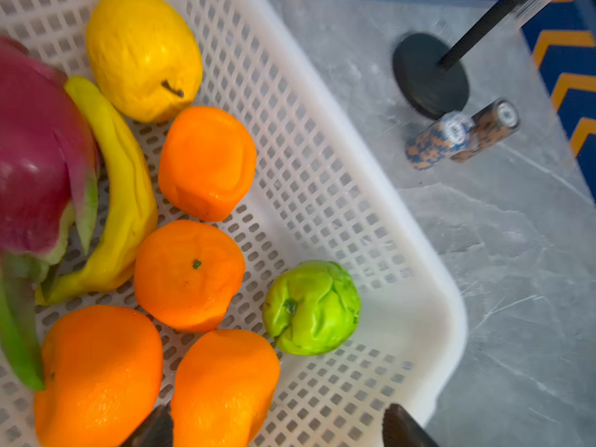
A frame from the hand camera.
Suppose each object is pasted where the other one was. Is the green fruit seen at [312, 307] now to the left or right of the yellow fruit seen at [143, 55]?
Left
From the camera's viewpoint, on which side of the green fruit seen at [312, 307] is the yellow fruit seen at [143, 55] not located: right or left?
Right
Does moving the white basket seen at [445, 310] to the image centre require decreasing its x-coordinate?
Yes
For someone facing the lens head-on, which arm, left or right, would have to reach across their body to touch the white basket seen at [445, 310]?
Right
